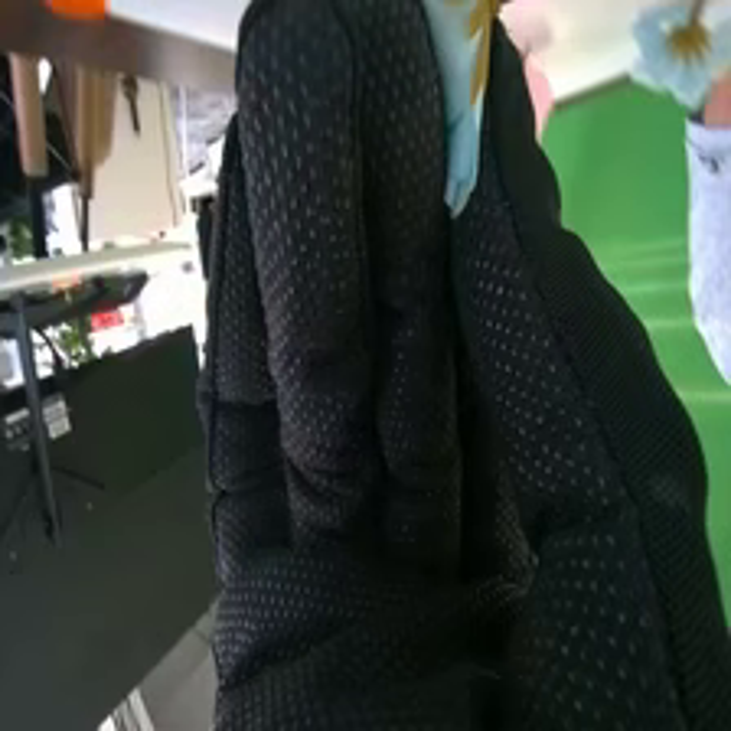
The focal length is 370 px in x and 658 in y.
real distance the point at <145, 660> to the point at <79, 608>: 0.13 metres.
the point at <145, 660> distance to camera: 0.68 metres.
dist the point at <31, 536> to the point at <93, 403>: 0.14 metres.
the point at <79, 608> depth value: 0.60 metres.
